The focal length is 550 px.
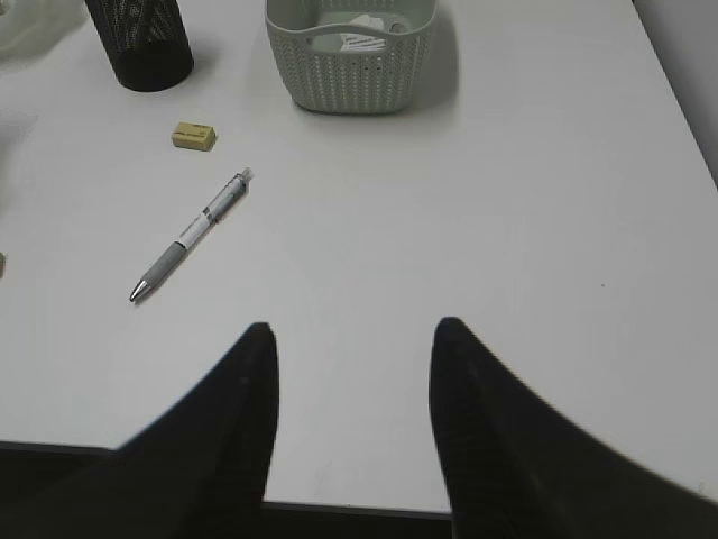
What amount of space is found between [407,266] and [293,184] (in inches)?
4.98

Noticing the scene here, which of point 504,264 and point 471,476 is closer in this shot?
point 471,476

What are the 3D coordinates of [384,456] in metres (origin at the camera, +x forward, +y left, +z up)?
(0.328, -0.013, -0.123)

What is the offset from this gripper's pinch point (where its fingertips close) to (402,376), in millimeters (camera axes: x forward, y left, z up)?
(237, -28, -58)

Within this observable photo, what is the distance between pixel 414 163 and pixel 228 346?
0.222 metres

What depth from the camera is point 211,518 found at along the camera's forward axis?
0.070 metres

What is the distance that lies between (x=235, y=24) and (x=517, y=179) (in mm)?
365

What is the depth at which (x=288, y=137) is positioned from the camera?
19.75 inches

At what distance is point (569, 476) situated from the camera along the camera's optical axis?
67 millimetres

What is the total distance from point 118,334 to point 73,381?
0.040 m

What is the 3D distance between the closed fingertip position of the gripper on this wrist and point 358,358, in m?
0.250

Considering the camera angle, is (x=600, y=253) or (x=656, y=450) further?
(x=600, y=253)

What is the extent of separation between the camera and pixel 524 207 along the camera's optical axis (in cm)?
44.5

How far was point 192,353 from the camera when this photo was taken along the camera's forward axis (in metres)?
0.372

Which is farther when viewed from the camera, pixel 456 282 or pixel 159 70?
pixel 159 70

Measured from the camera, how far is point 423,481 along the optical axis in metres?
0.320

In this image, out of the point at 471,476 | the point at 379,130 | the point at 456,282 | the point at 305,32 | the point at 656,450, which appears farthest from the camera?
the point at 379,130

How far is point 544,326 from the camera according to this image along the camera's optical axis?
37.9cm

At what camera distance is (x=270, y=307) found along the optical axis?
39.2 cm

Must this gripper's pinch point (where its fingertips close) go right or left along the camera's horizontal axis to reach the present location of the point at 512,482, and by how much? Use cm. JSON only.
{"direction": "right", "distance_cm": 2.0}

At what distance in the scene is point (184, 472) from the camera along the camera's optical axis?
0.222 ft

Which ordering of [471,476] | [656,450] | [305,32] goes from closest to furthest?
[471,476], [656,450], [305,32]

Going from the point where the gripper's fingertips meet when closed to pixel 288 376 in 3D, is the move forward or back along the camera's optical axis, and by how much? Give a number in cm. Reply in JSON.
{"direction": "forward", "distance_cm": 23.8}

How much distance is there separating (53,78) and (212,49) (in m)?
0.160

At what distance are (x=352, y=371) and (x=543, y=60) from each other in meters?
0.389

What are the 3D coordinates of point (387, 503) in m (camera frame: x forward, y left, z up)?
(0.313, -0.015, -0.144)

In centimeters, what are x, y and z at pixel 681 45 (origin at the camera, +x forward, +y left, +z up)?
(56.2, -32.4, 20.6)
